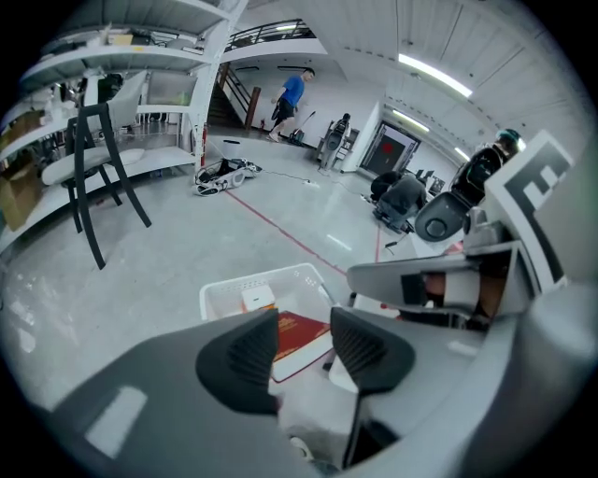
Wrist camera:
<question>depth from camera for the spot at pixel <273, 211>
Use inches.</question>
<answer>41 in</answer>
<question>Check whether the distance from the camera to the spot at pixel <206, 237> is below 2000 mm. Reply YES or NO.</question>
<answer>YES</answer>
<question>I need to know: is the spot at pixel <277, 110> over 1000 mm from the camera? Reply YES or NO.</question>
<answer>YES</answer>
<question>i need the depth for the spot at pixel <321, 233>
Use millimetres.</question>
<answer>1040 mm</answer>
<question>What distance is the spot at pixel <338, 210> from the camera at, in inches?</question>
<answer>59 in</answer>
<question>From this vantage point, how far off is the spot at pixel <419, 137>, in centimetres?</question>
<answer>371 cm</answer>
